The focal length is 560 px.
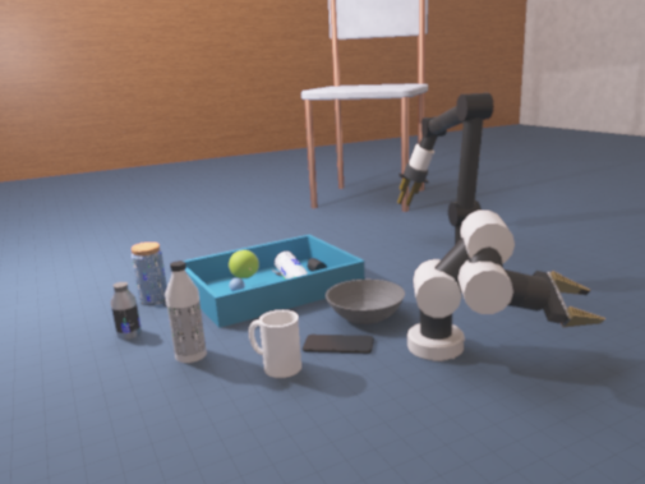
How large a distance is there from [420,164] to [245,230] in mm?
689

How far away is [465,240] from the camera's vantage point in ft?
3.409

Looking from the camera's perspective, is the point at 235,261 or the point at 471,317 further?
the point at 235,261

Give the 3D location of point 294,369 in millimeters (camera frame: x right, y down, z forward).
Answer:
(-53, 244, 1068)

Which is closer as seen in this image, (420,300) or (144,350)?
(420,300)

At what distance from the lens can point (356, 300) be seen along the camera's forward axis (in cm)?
135.0

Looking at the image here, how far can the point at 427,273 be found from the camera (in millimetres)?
1070

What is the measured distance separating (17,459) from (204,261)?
0.736 meters

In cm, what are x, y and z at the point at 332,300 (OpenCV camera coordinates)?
(2.5, 13.7, 130.7)

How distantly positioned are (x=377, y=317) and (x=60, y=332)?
0.726m

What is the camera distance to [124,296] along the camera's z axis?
1.240 m

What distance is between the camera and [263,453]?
0.853m

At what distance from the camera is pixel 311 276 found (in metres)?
1.376

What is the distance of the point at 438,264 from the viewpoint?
107.4 centimetres

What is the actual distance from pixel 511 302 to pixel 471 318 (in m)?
0.257

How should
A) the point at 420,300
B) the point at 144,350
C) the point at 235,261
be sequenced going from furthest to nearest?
the point at 235,261 > the point at 144,350 > the point at 420,300

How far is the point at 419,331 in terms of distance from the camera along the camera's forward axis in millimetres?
1135
